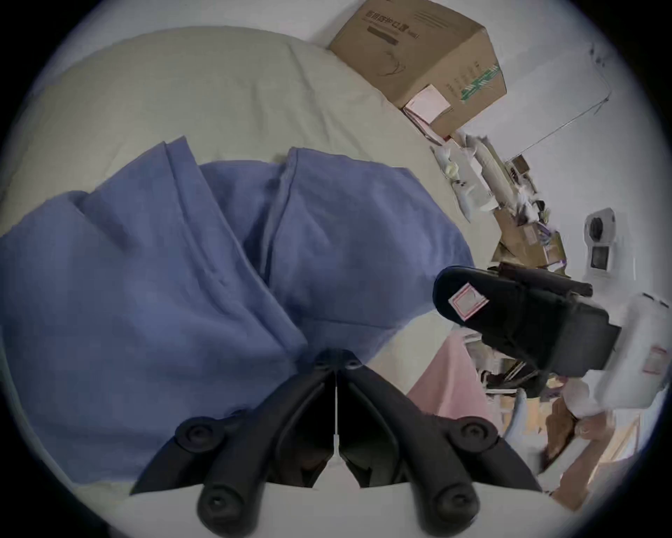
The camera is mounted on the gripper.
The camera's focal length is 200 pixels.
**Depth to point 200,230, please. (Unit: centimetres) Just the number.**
8.9

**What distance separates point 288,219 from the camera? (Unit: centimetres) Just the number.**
11.8

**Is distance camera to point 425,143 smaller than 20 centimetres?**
no

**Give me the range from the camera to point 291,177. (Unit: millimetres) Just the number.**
129

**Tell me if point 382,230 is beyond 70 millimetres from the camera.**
yes

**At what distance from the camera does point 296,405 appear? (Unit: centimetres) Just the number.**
6.0

